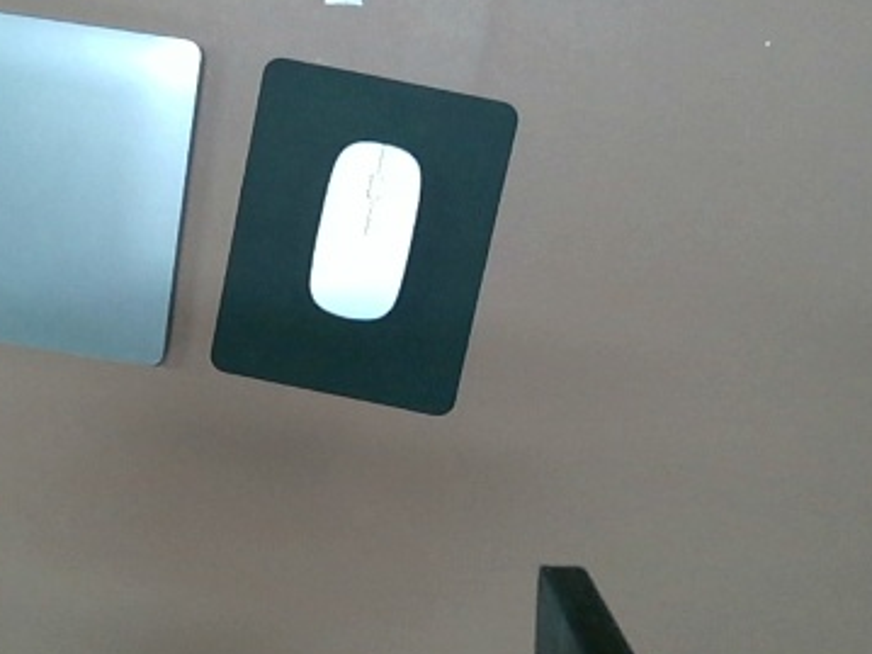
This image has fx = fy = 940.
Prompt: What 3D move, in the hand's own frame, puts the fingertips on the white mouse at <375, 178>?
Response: Right: 44 mm, up: 57 mm, forward: 442 mm.

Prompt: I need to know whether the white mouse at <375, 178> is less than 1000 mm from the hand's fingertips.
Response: Yes.

